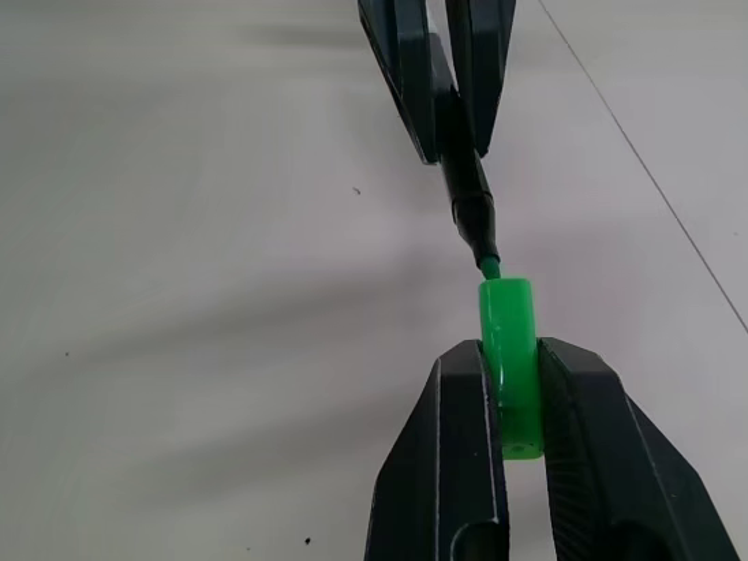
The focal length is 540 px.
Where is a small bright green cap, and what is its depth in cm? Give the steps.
Pixel: (512, 358)
Edges: (505, 277), (517, 459)
Span in pixels = sqrt((517 - 505)^2 + (459 - 277)^2) = 182 px
Physical span ≈ 3.4 cm
Depth = focal length * physical span / span in pixels = 540 * 3.4 / 182 = 10.1 cm
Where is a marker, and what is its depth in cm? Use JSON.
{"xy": [468, 208], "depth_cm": 12.6}
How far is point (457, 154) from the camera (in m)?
0.137
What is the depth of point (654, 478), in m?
0.064
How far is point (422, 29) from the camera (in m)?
0.128
